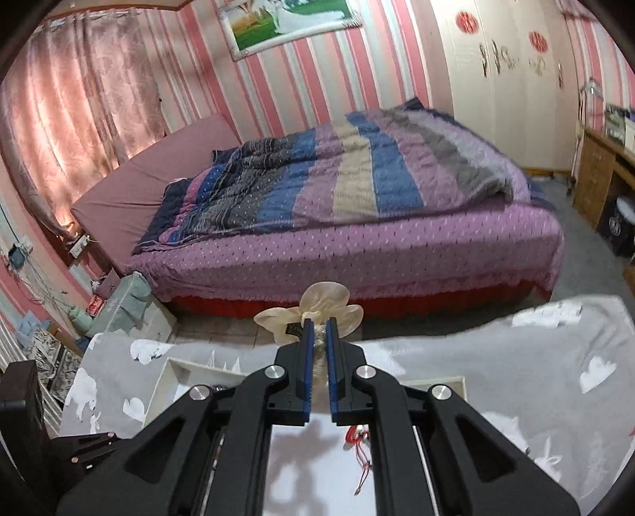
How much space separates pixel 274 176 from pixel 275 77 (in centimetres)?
157.8

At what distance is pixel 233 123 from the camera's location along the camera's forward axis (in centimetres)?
234.1

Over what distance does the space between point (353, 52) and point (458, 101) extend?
109.5 centimetres

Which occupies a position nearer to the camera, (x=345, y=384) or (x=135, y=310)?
(x=345, y=384)

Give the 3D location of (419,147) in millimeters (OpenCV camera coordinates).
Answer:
(523, -590, 1094)

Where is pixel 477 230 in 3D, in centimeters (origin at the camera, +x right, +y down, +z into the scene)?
(52.4, -10.2, 68.1)

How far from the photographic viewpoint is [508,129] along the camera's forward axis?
140.0 cm

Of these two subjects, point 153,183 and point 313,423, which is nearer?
point 313,423

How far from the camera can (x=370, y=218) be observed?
818mm

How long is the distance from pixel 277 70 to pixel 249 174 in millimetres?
1465

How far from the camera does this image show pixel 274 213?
0.956 m

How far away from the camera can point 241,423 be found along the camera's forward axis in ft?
0.165

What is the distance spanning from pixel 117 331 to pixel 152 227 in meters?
0.691

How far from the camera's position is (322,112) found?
218.6 centimetres

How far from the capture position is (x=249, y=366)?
239mm

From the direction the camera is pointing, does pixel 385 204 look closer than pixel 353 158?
Yes

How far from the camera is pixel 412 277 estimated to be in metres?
0.818

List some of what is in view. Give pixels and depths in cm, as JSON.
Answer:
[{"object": "cream shell-like flower ornament", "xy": [317, 303], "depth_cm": 13.8}]
